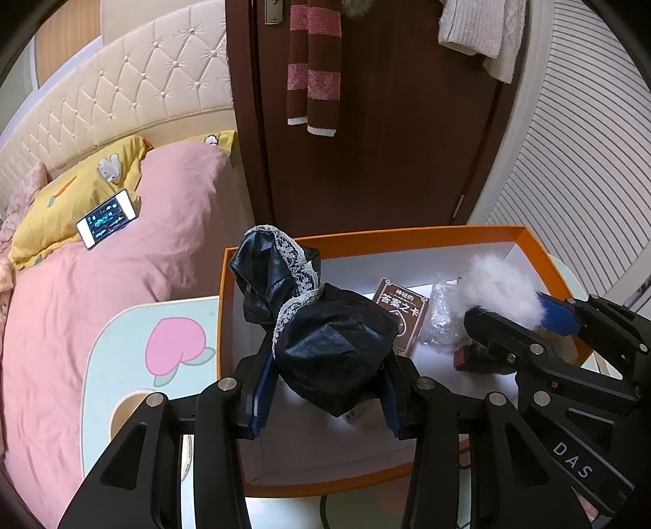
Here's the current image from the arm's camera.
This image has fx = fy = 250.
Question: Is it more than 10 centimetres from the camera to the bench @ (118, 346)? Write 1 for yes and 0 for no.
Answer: 1

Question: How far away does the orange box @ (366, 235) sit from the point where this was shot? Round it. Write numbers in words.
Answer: fifteen centimetres

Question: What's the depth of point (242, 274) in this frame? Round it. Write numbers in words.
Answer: nine centimetres

